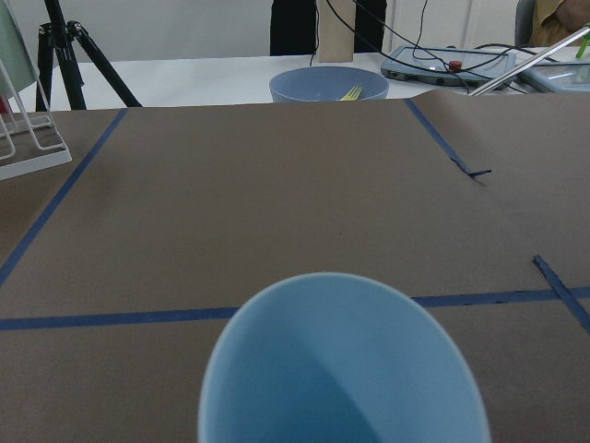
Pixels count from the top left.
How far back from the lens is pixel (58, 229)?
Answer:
36.6cm
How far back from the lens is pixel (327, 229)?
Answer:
35.9cm
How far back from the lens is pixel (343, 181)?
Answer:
42.5cm
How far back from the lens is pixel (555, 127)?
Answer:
52.5cm
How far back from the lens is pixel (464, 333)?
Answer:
26.7cm
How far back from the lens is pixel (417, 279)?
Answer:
30.8cm
